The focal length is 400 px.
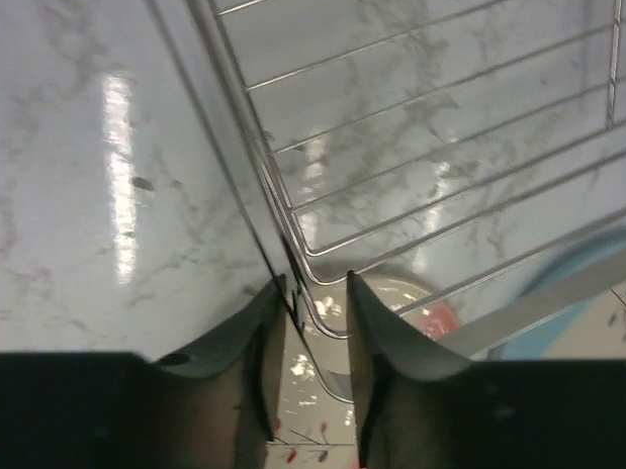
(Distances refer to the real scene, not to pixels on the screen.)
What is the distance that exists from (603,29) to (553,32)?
36mm

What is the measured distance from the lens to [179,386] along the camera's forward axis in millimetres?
42

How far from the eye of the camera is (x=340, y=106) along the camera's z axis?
208 millimetres

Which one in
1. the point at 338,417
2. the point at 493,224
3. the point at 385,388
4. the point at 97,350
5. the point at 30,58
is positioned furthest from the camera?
the point at 338,417

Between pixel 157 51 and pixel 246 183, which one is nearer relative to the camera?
pixel 157 51

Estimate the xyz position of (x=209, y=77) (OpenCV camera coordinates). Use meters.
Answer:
(-0.048, -0.074, 0.185)

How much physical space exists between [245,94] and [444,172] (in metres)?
0.13

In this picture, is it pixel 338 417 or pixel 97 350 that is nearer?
pixel 97 350

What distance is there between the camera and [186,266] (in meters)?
0.22

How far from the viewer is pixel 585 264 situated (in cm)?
30.2

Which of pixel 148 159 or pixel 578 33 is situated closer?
pixel 148 159

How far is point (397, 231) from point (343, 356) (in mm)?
97

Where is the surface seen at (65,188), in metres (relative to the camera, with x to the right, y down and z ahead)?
(-0.117, -0.022, 0.188)

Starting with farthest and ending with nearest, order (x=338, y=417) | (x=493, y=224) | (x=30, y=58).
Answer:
(x=338, y=417)
(x=493, y=224)
(x=30, y=58)

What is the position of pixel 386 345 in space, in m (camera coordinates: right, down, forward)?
(0.015, 0.023, 0.082)

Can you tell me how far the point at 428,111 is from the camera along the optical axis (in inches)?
8.75

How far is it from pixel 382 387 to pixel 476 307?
26.3cm

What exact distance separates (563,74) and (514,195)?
0.08 metres

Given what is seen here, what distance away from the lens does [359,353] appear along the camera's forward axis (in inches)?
3.74

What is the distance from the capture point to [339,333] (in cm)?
26.7

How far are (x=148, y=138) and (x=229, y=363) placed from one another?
15.1 cm

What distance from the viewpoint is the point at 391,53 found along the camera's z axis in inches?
8.01

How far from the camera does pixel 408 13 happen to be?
0.20 m
